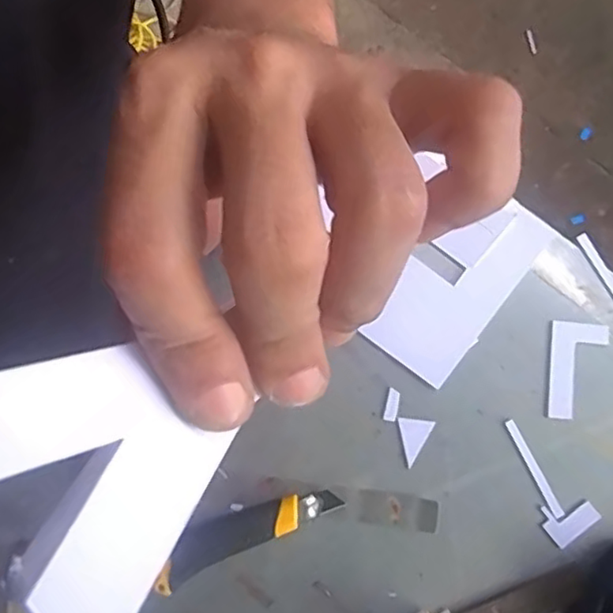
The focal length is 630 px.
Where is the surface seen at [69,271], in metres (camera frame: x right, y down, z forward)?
(-0.117, -0.017, 0.311)

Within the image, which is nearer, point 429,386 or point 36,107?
point 36,107

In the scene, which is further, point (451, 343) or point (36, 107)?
point (451, 343)

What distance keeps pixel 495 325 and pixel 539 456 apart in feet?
0.383

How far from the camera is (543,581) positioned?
51.8 centimetres

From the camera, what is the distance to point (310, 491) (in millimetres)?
527

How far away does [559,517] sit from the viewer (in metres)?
0.524

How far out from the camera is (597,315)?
1.781 feet

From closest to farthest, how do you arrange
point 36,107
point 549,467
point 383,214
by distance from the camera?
point 383,214
point 36,107
point 549,467

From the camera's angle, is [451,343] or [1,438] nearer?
[1,438]

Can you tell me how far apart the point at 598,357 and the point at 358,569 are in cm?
27.2

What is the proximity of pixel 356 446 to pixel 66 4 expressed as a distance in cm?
40.2

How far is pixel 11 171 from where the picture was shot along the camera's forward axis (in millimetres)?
256

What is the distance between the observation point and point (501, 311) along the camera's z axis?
1.792 ft

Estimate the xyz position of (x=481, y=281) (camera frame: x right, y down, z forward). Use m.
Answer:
(0.152, -0.022, 0.546)

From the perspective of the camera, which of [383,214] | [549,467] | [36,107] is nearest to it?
[383,214]

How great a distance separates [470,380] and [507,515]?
11.5 centimetres

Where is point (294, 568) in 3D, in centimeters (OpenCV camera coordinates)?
(-1.0, 21.9, 52.5)

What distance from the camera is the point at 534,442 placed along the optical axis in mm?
534

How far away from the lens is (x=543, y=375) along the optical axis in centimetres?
54.2

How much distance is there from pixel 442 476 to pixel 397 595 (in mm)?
103

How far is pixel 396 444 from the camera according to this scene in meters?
0.537

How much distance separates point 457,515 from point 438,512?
0.055ft
